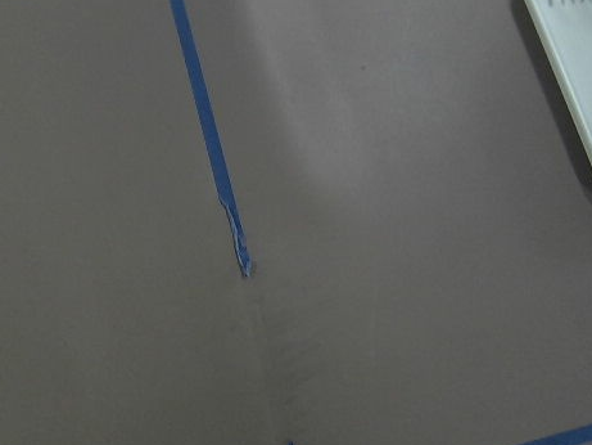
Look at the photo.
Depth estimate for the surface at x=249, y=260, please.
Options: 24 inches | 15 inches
15 inches
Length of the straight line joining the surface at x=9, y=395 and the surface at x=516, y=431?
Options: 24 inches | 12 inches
12 inches
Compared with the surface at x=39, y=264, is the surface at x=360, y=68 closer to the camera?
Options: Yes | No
No
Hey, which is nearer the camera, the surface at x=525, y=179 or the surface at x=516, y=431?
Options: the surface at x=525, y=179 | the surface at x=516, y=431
the surface at x=516, y=431
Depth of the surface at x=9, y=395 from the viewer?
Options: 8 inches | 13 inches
13 inches
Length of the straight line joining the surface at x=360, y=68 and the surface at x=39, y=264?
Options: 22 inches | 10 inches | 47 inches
10 inches
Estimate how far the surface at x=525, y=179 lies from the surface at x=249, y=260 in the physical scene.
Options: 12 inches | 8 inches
8 inches
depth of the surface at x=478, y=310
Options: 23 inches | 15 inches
15 inches
